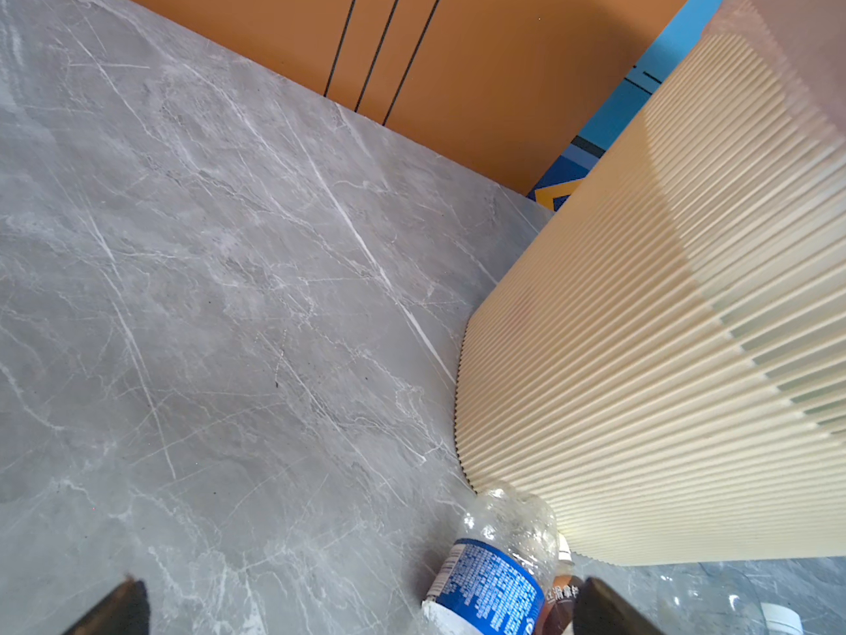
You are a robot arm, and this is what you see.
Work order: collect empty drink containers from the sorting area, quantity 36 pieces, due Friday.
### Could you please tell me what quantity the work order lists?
36 pieces

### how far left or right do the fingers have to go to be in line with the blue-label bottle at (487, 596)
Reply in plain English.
For the blue-label bottle at (487, 596): 70 mm right.

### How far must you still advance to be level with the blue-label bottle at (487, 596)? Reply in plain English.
I'd say 96 mm.

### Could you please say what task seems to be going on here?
Possibly handling or sorting bottles

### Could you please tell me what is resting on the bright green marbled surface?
The marbled surface is grey, not green.

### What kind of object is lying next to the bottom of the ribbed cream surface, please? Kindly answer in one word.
Bottle

